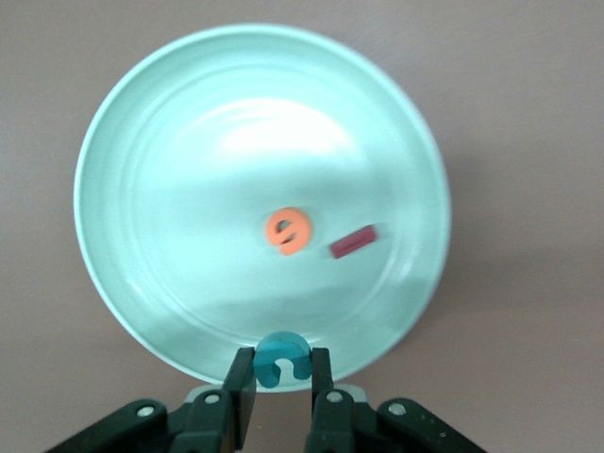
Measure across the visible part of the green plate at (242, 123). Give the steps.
Real span ~ 19.5 cm
Edge pixels: (74, 208), (448, 196)
Span in pixels = sqrt((448 - 74)**2 + (208 - 196)**2) = 374 px
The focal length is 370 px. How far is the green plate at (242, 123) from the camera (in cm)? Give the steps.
Depth = focal length * real span / span in pixels = 370 * 19.5 / 374 = 19.3 cm
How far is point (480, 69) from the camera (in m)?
0.19
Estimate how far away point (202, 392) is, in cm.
12.1
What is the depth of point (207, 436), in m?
0.09
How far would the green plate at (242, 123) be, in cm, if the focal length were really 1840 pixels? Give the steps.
Depth = focal length * real span / span in pixels = 1840 * 19.5 / 374 = 95.9 cm
